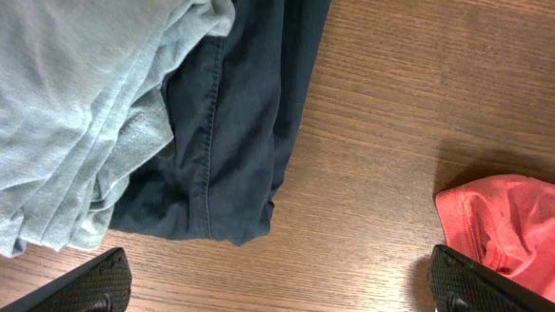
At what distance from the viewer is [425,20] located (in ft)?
0.645

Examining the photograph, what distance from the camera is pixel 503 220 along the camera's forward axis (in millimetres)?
199

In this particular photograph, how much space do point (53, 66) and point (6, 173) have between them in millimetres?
54

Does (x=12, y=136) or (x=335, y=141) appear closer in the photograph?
(x=12, y=136)

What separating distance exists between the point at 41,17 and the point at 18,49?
0.017 m

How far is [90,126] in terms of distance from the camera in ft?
0.478

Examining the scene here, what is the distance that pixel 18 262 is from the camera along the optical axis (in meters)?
0.253

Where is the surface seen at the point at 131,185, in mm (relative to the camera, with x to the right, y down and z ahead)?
(-92, 19, 196)

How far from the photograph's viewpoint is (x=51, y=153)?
0.467 feet

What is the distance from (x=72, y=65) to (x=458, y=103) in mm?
224

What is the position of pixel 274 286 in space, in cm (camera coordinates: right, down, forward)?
(-0.2, 10.6, 25.1)

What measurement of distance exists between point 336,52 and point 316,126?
2.01 inches

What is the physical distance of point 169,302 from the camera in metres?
0.258

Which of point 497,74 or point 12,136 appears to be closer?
point 12,136

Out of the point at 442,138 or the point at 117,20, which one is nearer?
the point at 117,20

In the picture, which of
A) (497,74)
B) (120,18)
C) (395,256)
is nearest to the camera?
(120,18)

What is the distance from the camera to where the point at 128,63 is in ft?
0.430

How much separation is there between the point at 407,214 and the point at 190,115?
17.1cm

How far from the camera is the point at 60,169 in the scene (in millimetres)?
148

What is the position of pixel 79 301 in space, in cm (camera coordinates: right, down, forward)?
(-4.7, 3.4, 7.3)

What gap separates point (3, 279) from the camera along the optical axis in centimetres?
25.7

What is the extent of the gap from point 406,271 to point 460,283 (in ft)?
0.605

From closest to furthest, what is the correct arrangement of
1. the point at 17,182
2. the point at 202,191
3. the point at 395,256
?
the point at 17,182
the point at 202,191
the point at 395,256
